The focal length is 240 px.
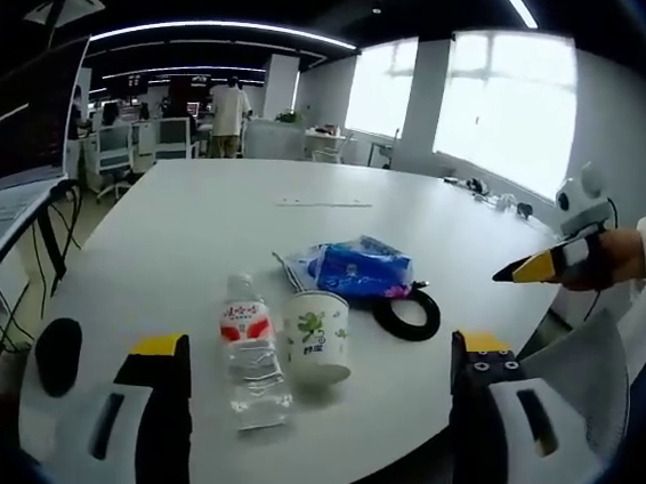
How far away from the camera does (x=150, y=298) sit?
0.254 meters

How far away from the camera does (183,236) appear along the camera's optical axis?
1.308ft

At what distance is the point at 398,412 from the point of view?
188 millimetres

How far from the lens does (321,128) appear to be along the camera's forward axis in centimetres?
368.6

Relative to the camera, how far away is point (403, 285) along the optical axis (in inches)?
12.80

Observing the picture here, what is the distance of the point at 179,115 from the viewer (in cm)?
206.6

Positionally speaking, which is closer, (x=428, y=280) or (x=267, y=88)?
(x=428, y=280)

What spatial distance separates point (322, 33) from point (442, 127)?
297.0 centimetres

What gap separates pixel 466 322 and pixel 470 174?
2591 millimetres

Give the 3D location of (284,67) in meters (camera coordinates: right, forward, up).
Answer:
(-0.931, 4.716, 4.232)

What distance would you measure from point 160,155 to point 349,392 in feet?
9.360

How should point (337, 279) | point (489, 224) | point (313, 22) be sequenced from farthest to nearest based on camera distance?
point (313, 22)
point (489, 224)
point (337, 279)

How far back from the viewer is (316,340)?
200mm

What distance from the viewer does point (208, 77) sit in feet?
8.425

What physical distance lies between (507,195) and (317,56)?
17.937ft

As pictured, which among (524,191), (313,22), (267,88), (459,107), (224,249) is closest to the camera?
(224,249)

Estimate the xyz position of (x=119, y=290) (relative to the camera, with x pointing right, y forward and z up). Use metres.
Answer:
(-0.286, 0.244, -0.073)

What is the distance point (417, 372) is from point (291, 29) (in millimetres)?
4857

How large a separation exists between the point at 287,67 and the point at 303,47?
2.374 ft

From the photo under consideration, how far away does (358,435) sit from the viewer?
0.165 metres

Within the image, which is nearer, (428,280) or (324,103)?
(428,280)

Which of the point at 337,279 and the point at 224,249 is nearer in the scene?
the point at 337,279

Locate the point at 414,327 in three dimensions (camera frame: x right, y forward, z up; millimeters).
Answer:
(120, 287, -113)
